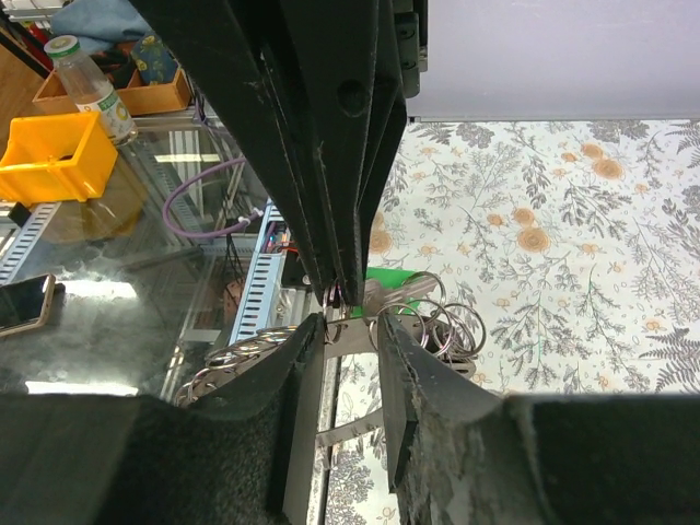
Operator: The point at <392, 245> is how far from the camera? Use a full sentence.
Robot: The estimated depth of the point at <392, 245> from the camera is 0.566 m.
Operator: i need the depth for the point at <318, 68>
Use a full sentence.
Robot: The distance between the lens and the point at <318, 68> is 0.099 m.
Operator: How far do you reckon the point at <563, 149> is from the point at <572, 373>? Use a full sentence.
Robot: Measured in 3D, the distance from the point at <563, 149> to the point at <572, 373> is 0.361 m.
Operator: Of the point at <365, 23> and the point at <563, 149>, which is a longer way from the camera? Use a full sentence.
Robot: Between the point at <365, 23> and the point at <563, 149>, the one lying at greater depth is the point at <563, 149>.
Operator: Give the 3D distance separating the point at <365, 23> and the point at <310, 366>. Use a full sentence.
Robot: Measured point to point, the point at <365, 23> and the point at <310, 366> are 0.075 m apart.
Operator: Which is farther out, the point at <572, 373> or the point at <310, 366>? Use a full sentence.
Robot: From the camera's viewpoint, the farther of the point at <572, 373> and the point at <310, 366> is the point at <572, 373>.
